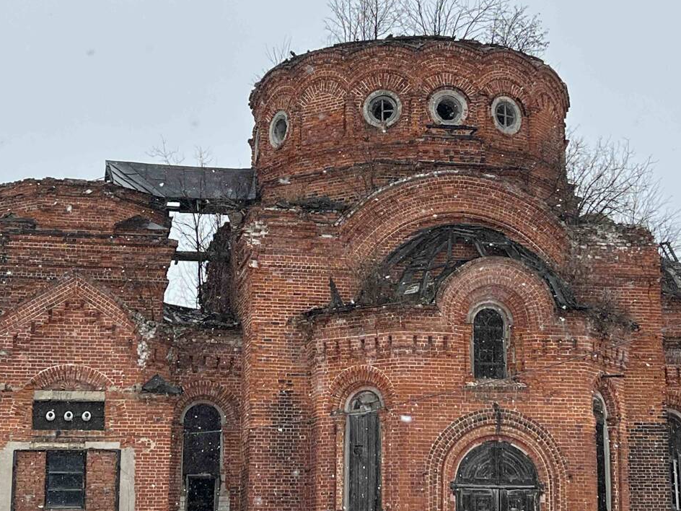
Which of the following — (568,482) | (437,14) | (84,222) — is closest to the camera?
(568,482)

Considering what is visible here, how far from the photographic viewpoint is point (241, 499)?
64.4ft

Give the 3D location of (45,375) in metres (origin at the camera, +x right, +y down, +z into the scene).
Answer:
(-4.77, 1.94, 18.67)

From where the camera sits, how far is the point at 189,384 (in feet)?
65.7

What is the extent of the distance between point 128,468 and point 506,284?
22.1 feet

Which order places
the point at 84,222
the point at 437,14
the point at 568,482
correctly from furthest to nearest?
the point at 437,14 > the point at 84,222 > the point at 568,482

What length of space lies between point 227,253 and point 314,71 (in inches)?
161

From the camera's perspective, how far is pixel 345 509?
18098 mm

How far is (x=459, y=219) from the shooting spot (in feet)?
67.3

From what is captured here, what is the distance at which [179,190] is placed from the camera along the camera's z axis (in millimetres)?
24542

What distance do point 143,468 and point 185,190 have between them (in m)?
7.60

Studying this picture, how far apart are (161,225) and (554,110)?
8.54m

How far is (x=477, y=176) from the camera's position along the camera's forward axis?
20.6m

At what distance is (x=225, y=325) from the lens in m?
20.1

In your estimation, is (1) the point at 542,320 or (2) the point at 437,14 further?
(2) the point at 437,14

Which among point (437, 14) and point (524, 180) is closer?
point (524, 180)

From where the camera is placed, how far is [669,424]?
21787 mm

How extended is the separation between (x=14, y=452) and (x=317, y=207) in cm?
654

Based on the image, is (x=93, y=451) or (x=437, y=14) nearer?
(x=93, y=451)

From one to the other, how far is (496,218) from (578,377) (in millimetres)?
3663

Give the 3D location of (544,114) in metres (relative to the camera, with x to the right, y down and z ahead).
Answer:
(4.21, -2.91, 23.78)

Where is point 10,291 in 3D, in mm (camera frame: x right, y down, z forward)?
(-5972, 659, 20919)

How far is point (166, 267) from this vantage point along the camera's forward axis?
856 inches
